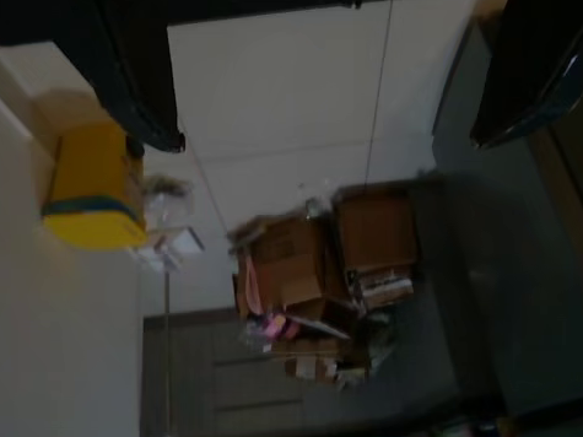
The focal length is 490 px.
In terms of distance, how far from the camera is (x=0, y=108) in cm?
103.2

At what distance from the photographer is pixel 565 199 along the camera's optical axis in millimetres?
847

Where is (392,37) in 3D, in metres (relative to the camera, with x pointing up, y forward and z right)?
(0.415, 1.104, 0.229)

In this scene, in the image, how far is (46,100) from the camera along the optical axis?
3.794ft

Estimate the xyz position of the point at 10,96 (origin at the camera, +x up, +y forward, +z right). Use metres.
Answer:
(0.271, 1.059, -0.623)

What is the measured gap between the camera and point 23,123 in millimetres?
1109

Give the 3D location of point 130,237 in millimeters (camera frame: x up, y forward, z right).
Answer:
(-46, 1242, -410)

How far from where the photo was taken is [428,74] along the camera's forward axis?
4.035ft

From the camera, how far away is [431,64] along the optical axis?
3.932 feet

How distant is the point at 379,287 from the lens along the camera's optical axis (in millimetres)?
1642

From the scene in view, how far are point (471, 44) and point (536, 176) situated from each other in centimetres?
36.7

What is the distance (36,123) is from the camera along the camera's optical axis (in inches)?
45.56

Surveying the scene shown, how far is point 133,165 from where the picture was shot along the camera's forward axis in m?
1.29
